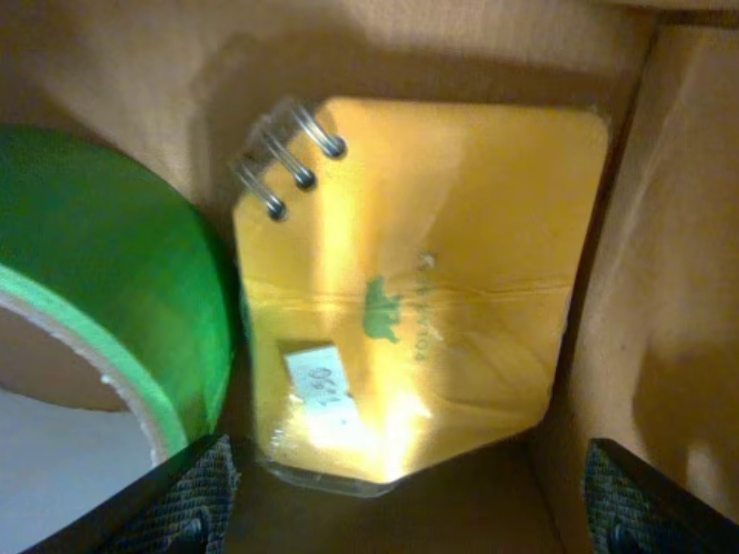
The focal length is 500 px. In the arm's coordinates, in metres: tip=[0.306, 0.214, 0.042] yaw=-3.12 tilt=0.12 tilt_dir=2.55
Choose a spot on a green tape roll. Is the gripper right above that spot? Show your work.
Green tape roll: pixel (66, 237)
Spot straight below the gripper: (400, 386)
Error right in the picture ~ -0.054 m
Error up in the picture ~ 0.043 m
Picture right, in the arm's axes = (cos(yaw), sin(yaw)) = (cos(-3.12), sin(-3.12)) = (-1.000, -0.022)
Picture up, in the arm's axes = (-sin(yaw), cos(yaw)) = (0.022, -1.000)
Move = error right * picture right + error up * picture up = -0.054 * (-1.000, -0.022) + 0.043 * (0.022, -1.000) = (0.055, -0.042) m
Target = tip + move = (0.306, 0.214) + (0.055, -0.042) = (0.361, 0.172) m
Distance to move = sqrt(0.055**2 + (-0.042)**2) = 0.069 m
Lined up (within 0.02 m)? 0.069 >= 0.02, so no
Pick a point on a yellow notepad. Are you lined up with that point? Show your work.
Yellow notepad: pixel (408, 274)
Spot straight below the gripper: (400, 386)
Error right in the picture ~ 0.003 m
Error up in the picture ~ 0.026 m
Picture right, in the arm's axes = (cos(yaw), sin(yaw)) = (cos(-3.12), sin(-3.12)) = (-1.000, -0.022)
Picture up, in the arm's axes = (-sin(yaw), cos(yaw)) = (0.022, -1.000)
Move = error right * picture right + error up * picture up = 0.003 * (-1.000, -0.022) + 0.026 * (0.022, -1.000) = (-0.002, -0.026) m
Target = tip + move = (0.306, 0.214) + (-0.002, -0.026) = (0.304, 0.188) m
Distance to move = sqrt((-0.002)**2 + (-0.026)**2) = 0.026 m
Lined up (within 0.02 m)? 0.026 >= 0.02, so no
